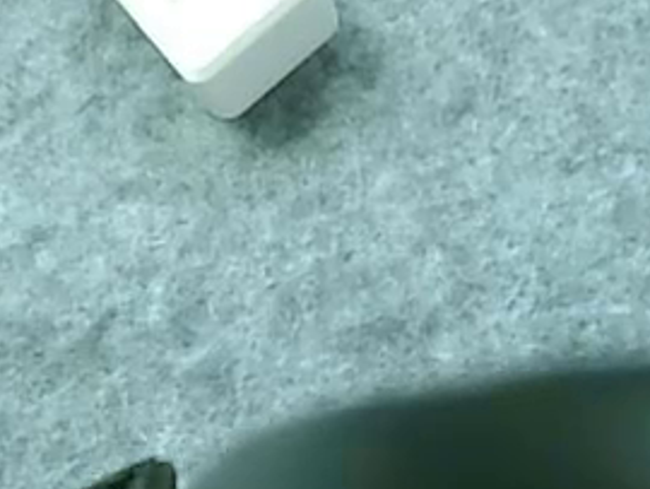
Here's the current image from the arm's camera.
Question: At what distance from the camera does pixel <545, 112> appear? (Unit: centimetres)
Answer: 19.2

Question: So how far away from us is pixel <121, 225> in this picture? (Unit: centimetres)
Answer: 20.1

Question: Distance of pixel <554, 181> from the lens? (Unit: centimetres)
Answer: 18.9

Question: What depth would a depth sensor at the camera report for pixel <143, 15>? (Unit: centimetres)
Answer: 19.0

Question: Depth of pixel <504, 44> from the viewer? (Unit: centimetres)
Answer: 19.7

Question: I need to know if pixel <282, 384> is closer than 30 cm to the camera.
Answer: yep

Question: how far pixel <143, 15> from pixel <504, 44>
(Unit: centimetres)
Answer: 6.4

